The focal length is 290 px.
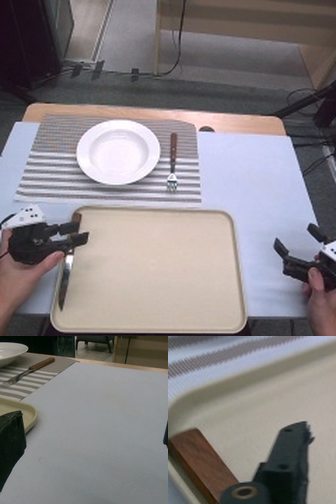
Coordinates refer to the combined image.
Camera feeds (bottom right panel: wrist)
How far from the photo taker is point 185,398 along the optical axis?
0.527 ft

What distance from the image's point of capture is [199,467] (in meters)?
0.14

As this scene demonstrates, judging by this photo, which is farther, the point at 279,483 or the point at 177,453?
the point at 177,453

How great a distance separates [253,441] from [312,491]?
0.04 metres

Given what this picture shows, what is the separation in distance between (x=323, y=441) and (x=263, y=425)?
0.04 meters

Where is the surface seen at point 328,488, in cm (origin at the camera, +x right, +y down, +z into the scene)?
(4.0, 3.6, 14.7)

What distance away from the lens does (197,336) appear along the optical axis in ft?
0.71

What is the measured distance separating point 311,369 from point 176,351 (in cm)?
8.8

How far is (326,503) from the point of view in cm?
14.2

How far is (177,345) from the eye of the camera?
20.6cm

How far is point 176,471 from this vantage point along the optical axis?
0.458ft

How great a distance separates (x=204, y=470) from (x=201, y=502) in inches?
0.55

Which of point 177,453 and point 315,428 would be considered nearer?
point 177,453

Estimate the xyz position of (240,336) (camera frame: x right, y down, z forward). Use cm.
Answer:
(-0.6, -6.0, 22.3)

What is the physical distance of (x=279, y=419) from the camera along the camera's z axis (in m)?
0.17

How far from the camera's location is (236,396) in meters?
0.18

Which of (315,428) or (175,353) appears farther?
(175,353)
